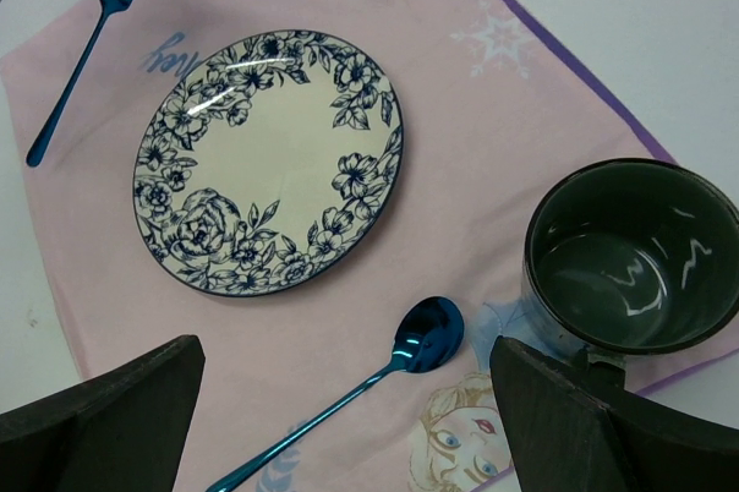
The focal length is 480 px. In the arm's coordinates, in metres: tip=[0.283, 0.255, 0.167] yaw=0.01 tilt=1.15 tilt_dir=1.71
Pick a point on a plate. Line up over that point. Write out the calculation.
Plate: at (268, 158)
Going straight down, the gripper lands at: (420, 381)
Offset right in the image: about -0.107 m
Offset up in the image: about 0.170 m
Image right, in the arm's axes = (cos(yaw), sin(yaw)) = (cos(0.01), sin(0.01)) = (1.000, 0.010)
Image up, in the arm's axes = (-sin(yaw), cos(yaw)) = (-0.010, 1.000)
Move = offset right * image right + offset up * image up = -0.107 * (1.000, 0.010) + 0.170 * (-0.010, 1.000) = (-0.109, 0.169) m
Target = tip + move = (0.283, 0.255) + (-0.109, 0.169) = (0.174, 0.424) m
Length of the move = sqrt((-0.109)^2 + 0.169^2) = 0.201 m
Lined up before moving (within 0.02 m)? 0.201 >= 0.02, so no
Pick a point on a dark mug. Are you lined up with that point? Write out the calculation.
Dark mug: at (631, 256)
Going straight down, the gripper lands at: (420, 381)
Offset right in the image: about 0.128 m
Offset up in the image: about 0.068 m
Image right, in the arm's axes = (cos(yaw), sin(yaw)) = (cos(0.01), sin(0.01)) = (1.000, 0.010)
Image up, in the arm's axes = (-sin(yaw), cos(yaw)) = (-0.010, 1.000)
Move = offset right * image right + offset up * image up = 0.128 * (1.000, 0.010) + 0.068 * (-0.010, 1.000) = (0.127, 0.069) m
Target = tip + move = (0.283, 0.255) + (0.127, 0.069) = (0.410, 0.324) m
Length of the move = sqrt(0.127^2 + 0.069^2) = 0.145 m
Lined up (within 0.02 m)? 0.145 >= 0.02, so no
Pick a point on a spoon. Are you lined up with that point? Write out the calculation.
Spoon: at (428, 335)
Going straight down, the gripper lands at: (420, 381)
Offset right in the image: about 0.009 m
Offset up in the image: about 0.025 m
Image right, in the arm's axes = (cos(yaw), sin(yaw)) = (cos(0.01), sin(0.01)) = (1.000, 0.010)
Image up, in the arm's axes = (-sin(yaw), cos(yaw)) = (-0.010, 1.000)
Move = offset right * image right + offset up * image up = 0.009 * (1.000, 0.010) + 0.025 * (-0.010, 1.000) = (0.009, 0.025) m
Target = tip + move = (0.283, 0.255) + (0.009, 0.025) = (0.292, 0.280) m
Length of the move = sqrt(0.009^2 + 0.025^2) = 0.027 m
Lined up (within 0.02 m)? 0.027 >= 0.02, so no
